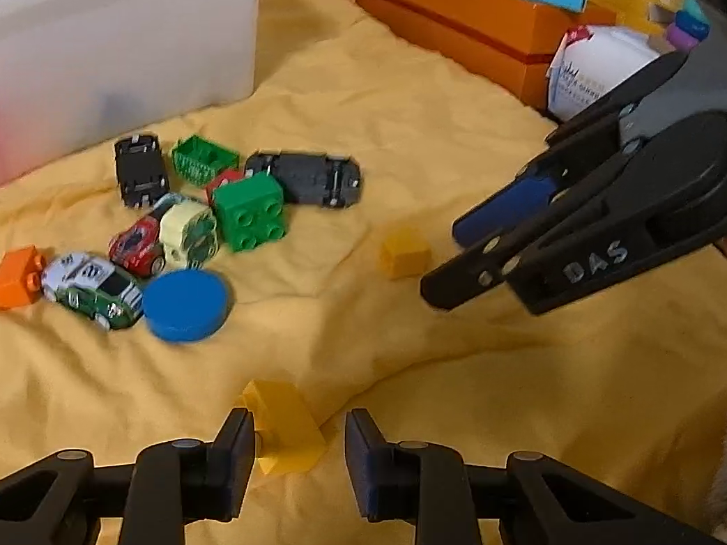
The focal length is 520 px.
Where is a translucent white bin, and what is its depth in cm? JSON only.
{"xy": [90, 39], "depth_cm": 28.8}
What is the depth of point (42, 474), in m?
0.085
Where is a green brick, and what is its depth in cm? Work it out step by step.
Location: (251, 211)
Edge pixels: (241, 179), (261, 245)
Span in pixels = sqrt((261 - 241)^2 + (245 - 179)^2) = 69 px
True span: about 3.5 cm
Depth = focal length * true span / span in pixels = 520 * 3.5 / 69 = 26.4 cm
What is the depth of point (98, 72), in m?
0.310
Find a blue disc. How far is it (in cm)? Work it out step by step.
Location: (188, 305)
Edge pixels: (142, 309), (232, 304)
Span in pixels = sqrt((232 - 142)^2 + (309 - 304)^2) = 90 px
True span: about 4.0 cm
Depth = focal length * true span / span in pixels = 520 * 4.0 / 90 = 23.1 cm
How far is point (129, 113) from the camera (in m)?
0.349
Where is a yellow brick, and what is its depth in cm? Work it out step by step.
Location: (286, 429)
Edge pixels: (270, 379), (298, 473)
Span in pixels = sqrt((298 - 270)^2 + (473 - 379)^2) = 98 px
True span: about 3.4 cm
Depth = focal length * true span / span in pixels = 520 * 3.4 / 98 = 18.0 cm
